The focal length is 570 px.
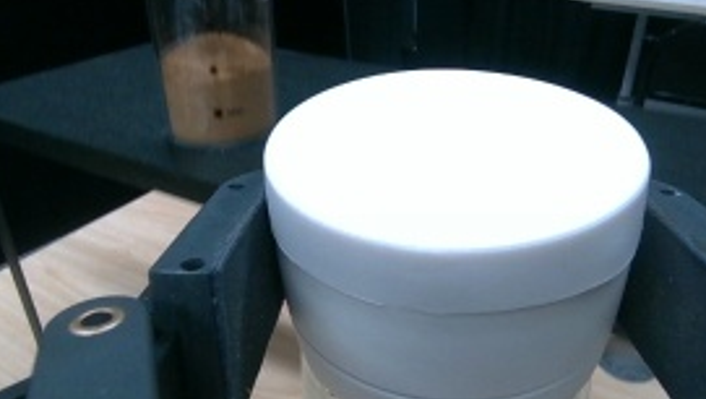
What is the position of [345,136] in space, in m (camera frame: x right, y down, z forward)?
(-0.001, -0.009, 0.084)

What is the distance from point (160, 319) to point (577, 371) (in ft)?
0.18

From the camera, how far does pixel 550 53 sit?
2.15 meters

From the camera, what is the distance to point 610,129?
83mm

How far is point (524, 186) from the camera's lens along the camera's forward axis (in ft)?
0.23

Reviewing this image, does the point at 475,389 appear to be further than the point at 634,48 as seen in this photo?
No

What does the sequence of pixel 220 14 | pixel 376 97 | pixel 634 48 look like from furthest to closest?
1. pixel 634 48
2. pixel 220 14
3. pixel 376 97

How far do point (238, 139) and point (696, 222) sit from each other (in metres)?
0.24

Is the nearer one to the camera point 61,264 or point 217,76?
point 217,76

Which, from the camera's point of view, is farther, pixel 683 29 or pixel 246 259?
pixel 683 29

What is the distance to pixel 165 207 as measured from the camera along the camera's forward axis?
56.1cm

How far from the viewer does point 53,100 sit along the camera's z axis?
14.72 inches

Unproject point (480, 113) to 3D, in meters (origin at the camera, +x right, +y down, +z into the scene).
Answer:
(0.021, -0.014, 0.089)

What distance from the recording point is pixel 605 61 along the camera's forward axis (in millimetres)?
2025

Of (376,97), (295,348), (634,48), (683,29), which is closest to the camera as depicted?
(376,97)

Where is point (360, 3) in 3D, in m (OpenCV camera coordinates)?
(0.023, -0.530, 1.513)

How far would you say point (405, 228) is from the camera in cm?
6.5

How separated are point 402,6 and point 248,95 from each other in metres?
1.43

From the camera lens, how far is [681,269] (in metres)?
0.07

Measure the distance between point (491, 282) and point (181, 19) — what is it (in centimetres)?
23.6

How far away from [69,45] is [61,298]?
99.4 cm

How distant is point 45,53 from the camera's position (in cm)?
121.7
